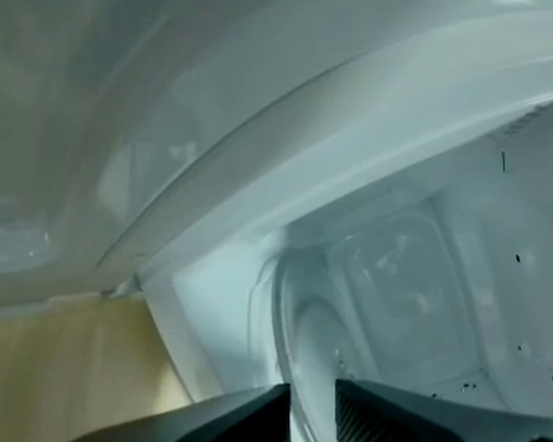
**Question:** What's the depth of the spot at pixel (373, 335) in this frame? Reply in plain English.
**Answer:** The spot at pixel (373, 335) sits 277 mm from the camera.

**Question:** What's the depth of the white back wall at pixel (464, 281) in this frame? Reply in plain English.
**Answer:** The white back wall at pixel (464, 281) sits 218 mm from the camera.

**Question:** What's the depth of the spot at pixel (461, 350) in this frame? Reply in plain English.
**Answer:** The spot at pixel (461, 350) sits 213 mm from the camera.

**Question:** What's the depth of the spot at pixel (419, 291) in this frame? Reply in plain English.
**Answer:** The spot at pixel (419, 291) sits 257 mm from the camera.

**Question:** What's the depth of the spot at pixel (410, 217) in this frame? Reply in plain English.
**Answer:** The spot at pixel (410, 217) sits 271 mm from the camera.

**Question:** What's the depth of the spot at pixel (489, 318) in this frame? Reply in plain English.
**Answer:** The spot at pixel (489, 318) sits 174 mm from the camera.

